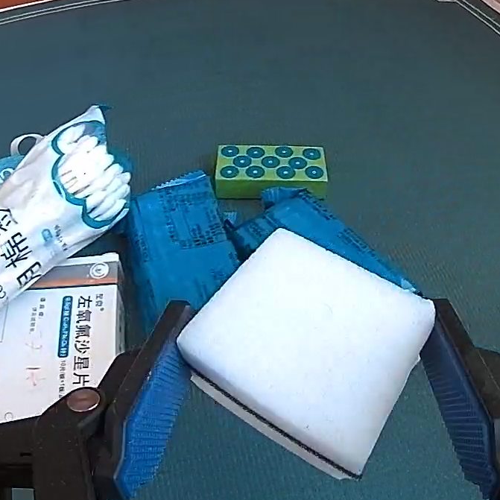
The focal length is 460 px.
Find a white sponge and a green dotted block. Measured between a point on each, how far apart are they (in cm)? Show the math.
White sponge: pixel (307, 342), depth ≈ 10.1 cm
Green dotted block: pixel (244, 171), depth ≈ 24.4 cm
Difference across the image ≈ 5.7 cm
Depth difference = 24.4 - 10.1 = 14.3 cm
Distance = √(difference across the image² + depth difference²) = √(5.7² + 14.3²) = 15.4 cm
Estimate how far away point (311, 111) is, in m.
0.31
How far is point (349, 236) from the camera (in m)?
0.21
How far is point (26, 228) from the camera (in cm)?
15.4
